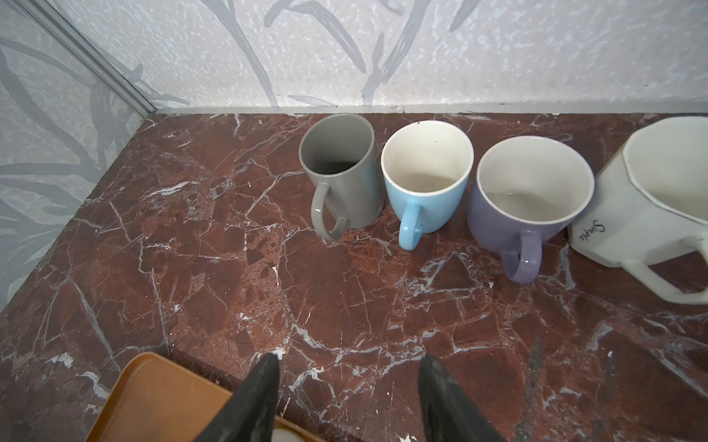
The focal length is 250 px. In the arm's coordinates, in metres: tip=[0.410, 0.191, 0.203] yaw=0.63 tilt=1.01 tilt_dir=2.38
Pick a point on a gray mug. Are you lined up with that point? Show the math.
Gray mug: at (337, 146)
Spot straight below the gripper: (392, 371)
Gap right in the image ≈ -0.033 m
Gap up in the image ≈ 0.217 m
Image right, in the arm's axes = (cos(yaw), sin(yaw)) = (cos(0.63), sin(0.63)) = (0.808, 0.589)
Image up, in the arm's axes = (-sin(yaw), cos(yaw)) = (-0.589, 0.808)
Move = gap right * image right + gap up * image up = -0.033 * (0.808, 0.589) + 0.217 * (-0.589, 0.808) = (-0.154, 0.156) m
New position = tip + move = (0.410, 0.191) + (-0.154, 0.156) = (0.256, 0.347) m
Length of the move = sqrt((-0.154)^2 + 0.156^2) = 0.219 m
Lined up (within 0.02 m)? 0.219 >= 0.02, so no
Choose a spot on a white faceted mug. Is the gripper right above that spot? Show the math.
White faceted mug: at (640, 224)
Spot straight below the gripper: (392, 371)
Gap right in the image ≈ 0.195 m
Gap up in the image ≈ 0.084 m
Image right, in the arm's axes = (cos(yaw), sin(yaw)) = (cos(0.63), sin(0.63)) = (0.808, 0.589)
Image up, in the arm's axes = (-sin(yaw), cos(yaw)) = (-0.589, 0.808)
Move = gap right * image right + gap up * image up = 0.195 * (0.808, 0.589) + 0.084 * (-0.589, 0.808) = (0.108, 0.183) m
New position = tip + move = (0.410, 0.191) + (0.108, 0.183) = (0.518, 0.374) m
Length of the move = sqrt(0.108^2 + 0.183^2) = 0.212 m
Lined up (within 0.02 m)? 0.212 >= 0.02, so no
